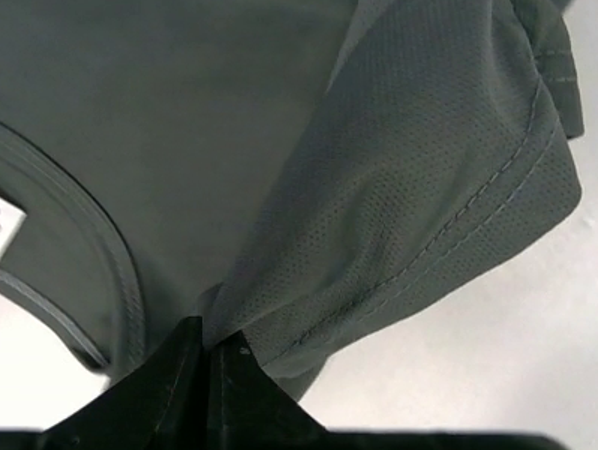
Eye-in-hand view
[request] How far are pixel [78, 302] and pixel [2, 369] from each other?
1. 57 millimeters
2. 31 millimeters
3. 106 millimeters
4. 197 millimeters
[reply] 1. 57 millimeters
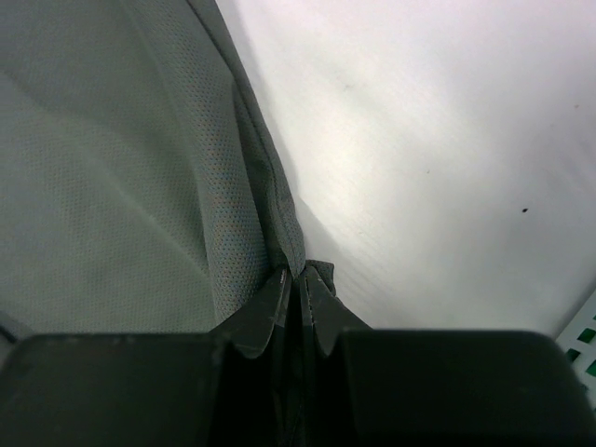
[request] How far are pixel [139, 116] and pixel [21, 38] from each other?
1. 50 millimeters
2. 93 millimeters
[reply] 1. 50 millimeters
